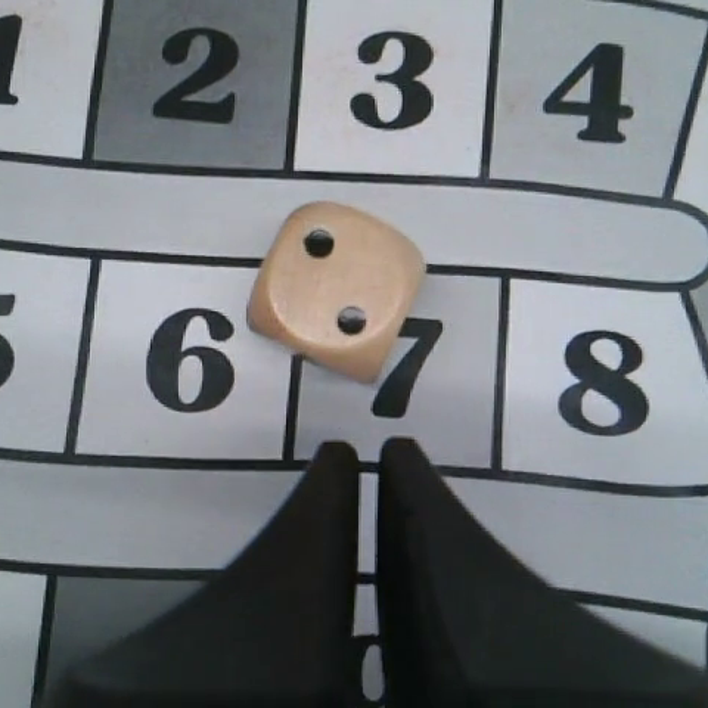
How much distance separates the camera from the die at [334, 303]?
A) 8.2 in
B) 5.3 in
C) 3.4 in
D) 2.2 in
B)
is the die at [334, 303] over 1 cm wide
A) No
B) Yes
B)
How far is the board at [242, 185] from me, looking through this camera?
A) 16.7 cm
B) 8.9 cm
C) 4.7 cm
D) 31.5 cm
A)
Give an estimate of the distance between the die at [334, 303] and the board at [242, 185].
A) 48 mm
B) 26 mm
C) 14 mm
A)
